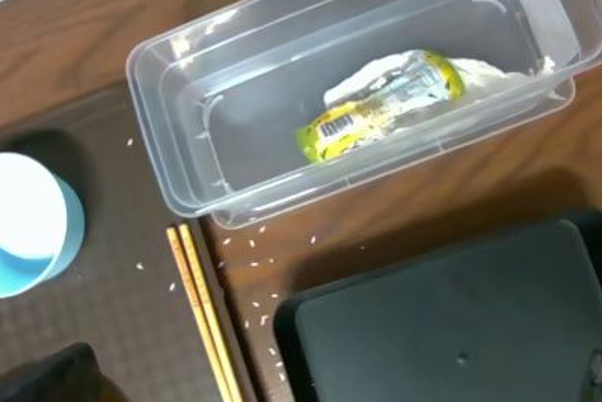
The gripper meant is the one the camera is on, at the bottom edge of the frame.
<question>Identify whether the black tray @ [109, 304] is left or right of the gripper in the image.</question>
<answer>Left</answer>
<question>What's the distance from my viewpoint to the black tray @ [109, 304]?</question>
<answer>433 millimeters</answer>
